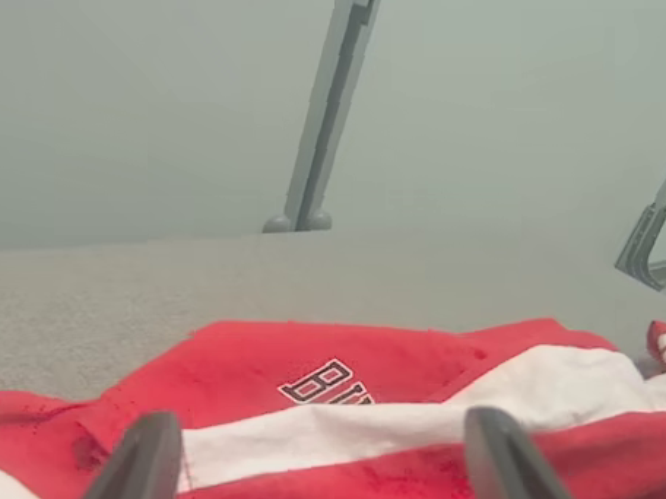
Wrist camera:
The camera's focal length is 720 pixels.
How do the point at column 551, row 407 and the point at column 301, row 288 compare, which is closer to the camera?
point at column 551, row 407

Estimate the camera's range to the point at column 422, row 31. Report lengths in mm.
897

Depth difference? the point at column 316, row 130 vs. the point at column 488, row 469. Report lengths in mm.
776

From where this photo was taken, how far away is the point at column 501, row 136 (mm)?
1071

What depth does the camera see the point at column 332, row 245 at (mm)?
515

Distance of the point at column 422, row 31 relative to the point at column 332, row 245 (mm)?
474

